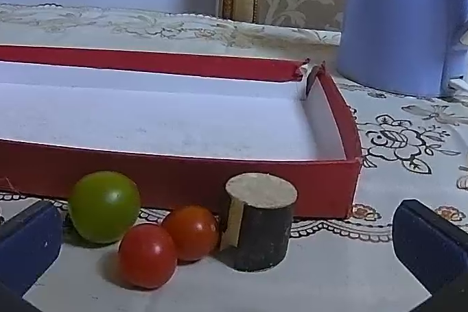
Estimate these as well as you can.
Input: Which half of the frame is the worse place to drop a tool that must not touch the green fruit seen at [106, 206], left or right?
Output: left
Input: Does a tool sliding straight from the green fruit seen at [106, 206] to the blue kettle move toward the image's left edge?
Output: no
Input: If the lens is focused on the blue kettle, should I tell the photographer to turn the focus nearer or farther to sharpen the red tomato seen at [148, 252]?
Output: nearer
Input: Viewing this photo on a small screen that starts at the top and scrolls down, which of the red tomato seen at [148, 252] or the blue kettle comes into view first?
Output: the blue kettle
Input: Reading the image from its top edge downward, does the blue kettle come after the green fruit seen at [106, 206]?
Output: no
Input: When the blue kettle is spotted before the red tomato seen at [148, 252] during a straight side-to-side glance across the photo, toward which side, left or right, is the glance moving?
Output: left
